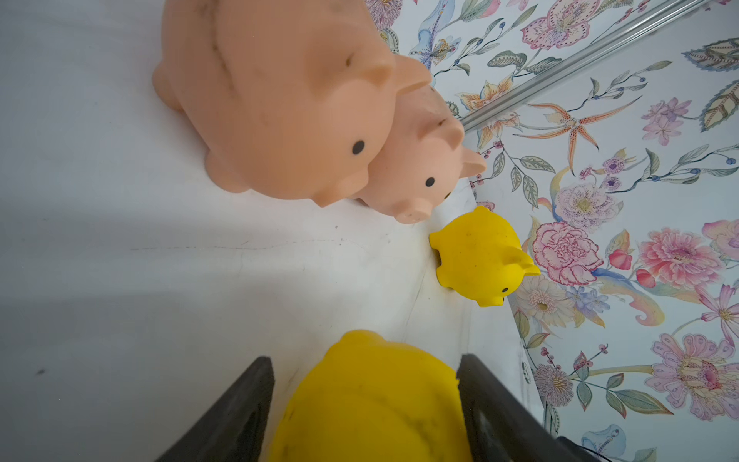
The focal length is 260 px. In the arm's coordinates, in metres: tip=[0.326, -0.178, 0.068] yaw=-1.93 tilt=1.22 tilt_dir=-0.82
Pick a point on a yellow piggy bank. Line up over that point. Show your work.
Yellow piggy bank: pixel (486, 265)
Going straight down, the gripper lands at: (265, 376)
Offset right in the picture ≈ 0.225 m
Offset up in the picture ≈ 0.111 m
Picture right, in the arm's axes = (cos(yaw), sin(yaw)) = (cos(-1.93), sin(-1.93)) = (-0.352, -0.936)
Picture up, in the arm's axes = (-sin(yaw), cos(yaw)) = (0.936, -0.352)
Move = offset right × picture right + offset up × picture up = 0.225 × (-0.352, -0.936) + 0.111 × (0.936, -0.352) = (0.025, -0.250) m
New position = tip + move = (0.326, -0.178) + (0.025, -0.250) = (0.351, -0.428) m
Distance to move = √(0.025² + (-0.250)²) = 0.251 m
Lined up before the move (within 0.02 m)? 0.251 ≥ 0.02, so no
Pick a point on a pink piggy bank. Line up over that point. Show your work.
Pink piggy bank: pixel (422, 161)
Going straight down, the gripper lands at: (265, 376)
Offset right in the picture ≈ 0.050 m
Offset up in the picture ≈ 0.128 m
Picture right, in the arm's axes = (cos(yaw), sin(yaw)) = (cos(-1.93), sin(-1.93)) = (-0.352, -0.936)
Picture up, in the arm's axes = (-sin(yaw), cos(yaw)) = (0.936, -0.352)
Move = offset right × picture right + offset up × picture up = 0.050 × (-0.352, -0.936) + 0.128 × (0.936, -0.352) = (0.102, -0.092) m
New position = tip + move = (0.326, -0.178) + (0.102, -0.092) = (0.428, -0.270) m
Distance to move = √(0.102² + (-0.092)²) = 0.137 m
Lined up before the move (within 0.02 m)? 0.137 ≥ 0.02, so no
